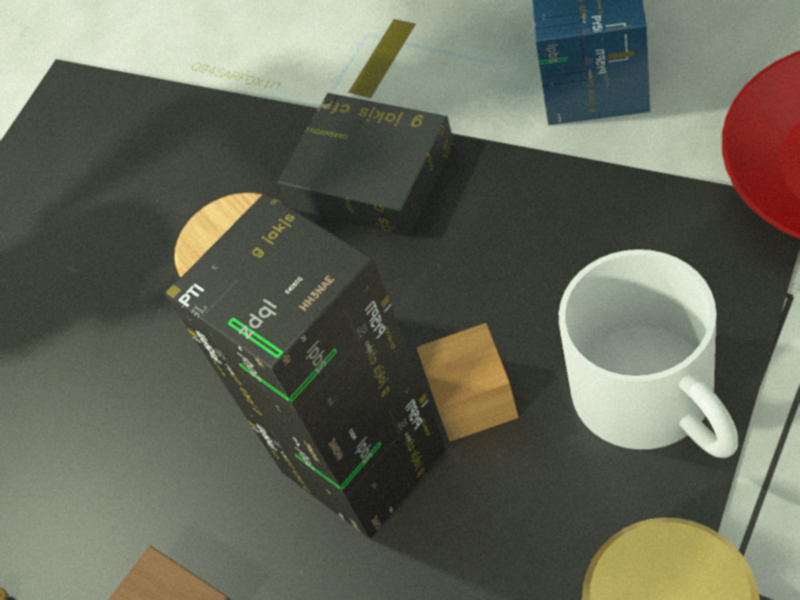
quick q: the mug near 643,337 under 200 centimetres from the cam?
yes
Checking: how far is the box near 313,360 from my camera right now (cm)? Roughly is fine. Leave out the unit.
55
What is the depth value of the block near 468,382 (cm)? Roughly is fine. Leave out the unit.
68
